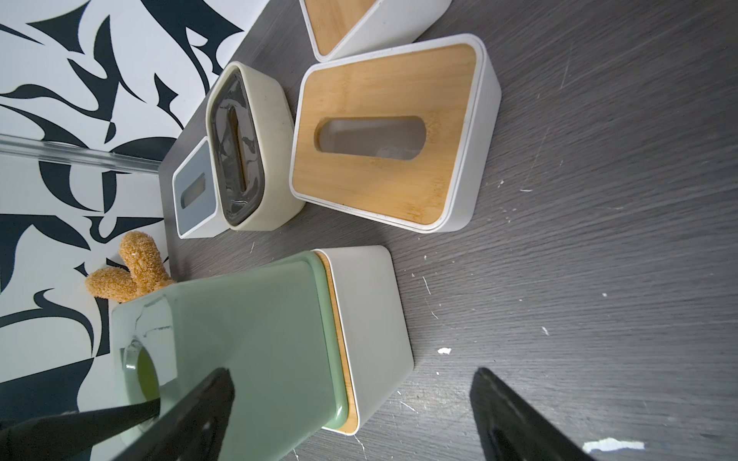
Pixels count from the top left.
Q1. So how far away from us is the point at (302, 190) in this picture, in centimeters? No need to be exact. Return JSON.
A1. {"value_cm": 27}

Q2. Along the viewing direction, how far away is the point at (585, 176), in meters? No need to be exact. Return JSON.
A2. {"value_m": 0.17}

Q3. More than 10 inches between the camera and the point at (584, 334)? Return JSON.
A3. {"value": false}

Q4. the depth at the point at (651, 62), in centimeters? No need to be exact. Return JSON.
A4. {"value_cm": 15}

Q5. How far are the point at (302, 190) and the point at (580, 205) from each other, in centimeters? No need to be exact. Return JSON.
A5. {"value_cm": 23}

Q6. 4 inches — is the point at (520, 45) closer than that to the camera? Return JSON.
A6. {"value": false}

